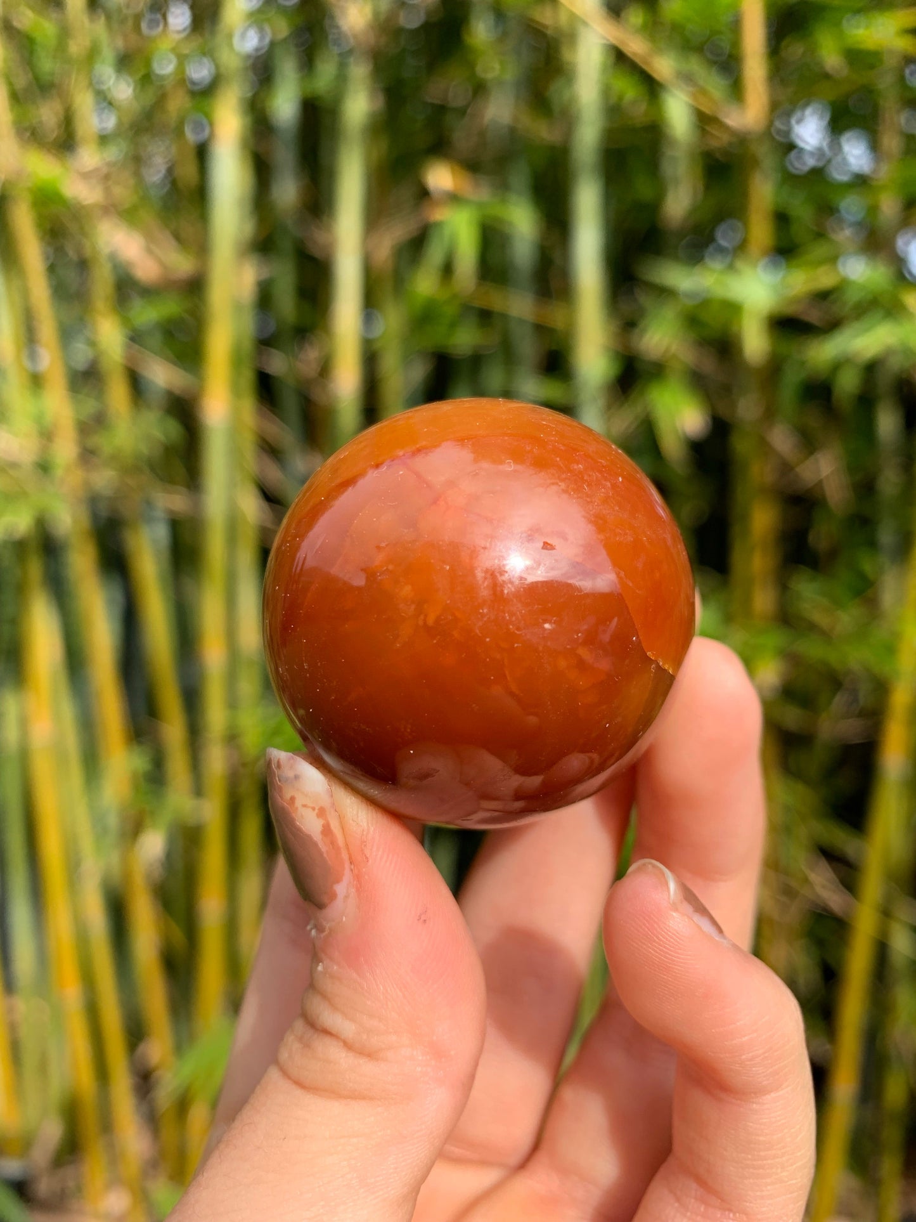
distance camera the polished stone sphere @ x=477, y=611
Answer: About 5.1 in.
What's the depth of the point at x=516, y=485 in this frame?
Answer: About 5.2 in.
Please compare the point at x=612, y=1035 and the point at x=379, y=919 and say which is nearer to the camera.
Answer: The point at x=379, y=919.
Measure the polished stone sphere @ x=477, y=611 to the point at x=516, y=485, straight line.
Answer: About 0.6 in.
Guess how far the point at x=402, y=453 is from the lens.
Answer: About 5.4 in.
